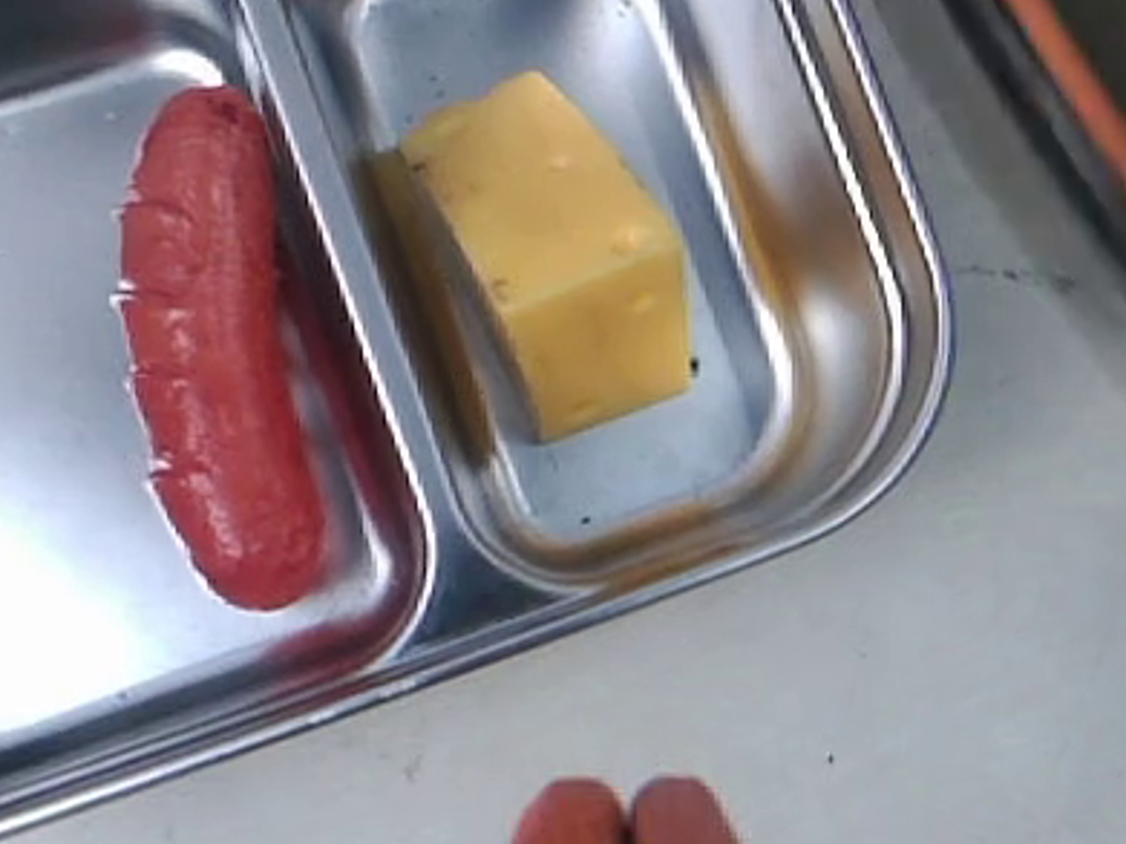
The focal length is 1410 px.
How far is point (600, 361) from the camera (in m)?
0.262
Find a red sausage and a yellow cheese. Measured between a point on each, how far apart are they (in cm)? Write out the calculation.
Red sausage: pixel (231, 465), depth ≈ 25.2 cm
Yellow cheese: pixel (560, 231), depth ≈ 25.0 cm
Difference across the image ≈ 7.1 cm
Depth difference = 25.2 - 25.0 = 0.2 cm
Total distance = sqrt(difference across the image^2 + depth difference^2) = sqrt(7.1^2 + 0.2^2) = 7.1 cm
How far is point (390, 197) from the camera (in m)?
0.280
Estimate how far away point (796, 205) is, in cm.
26.5
